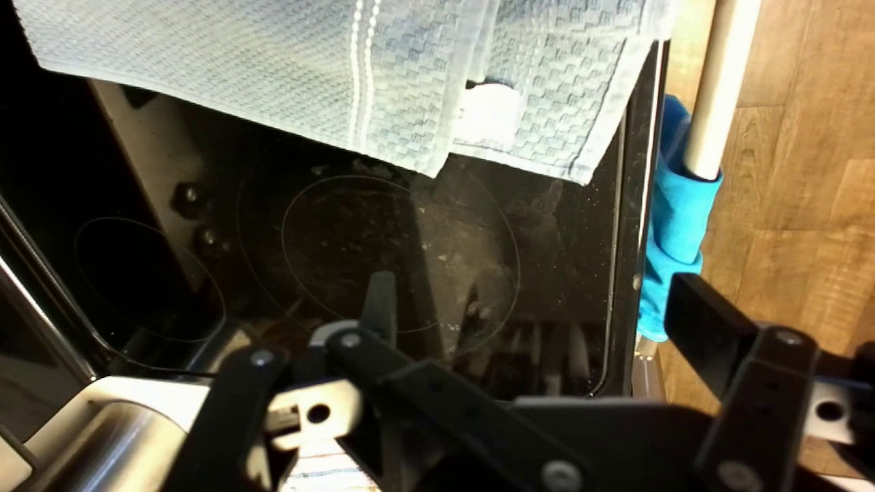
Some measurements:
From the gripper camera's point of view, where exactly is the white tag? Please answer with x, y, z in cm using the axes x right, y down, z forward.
(2.8, -7.5, 30.0)
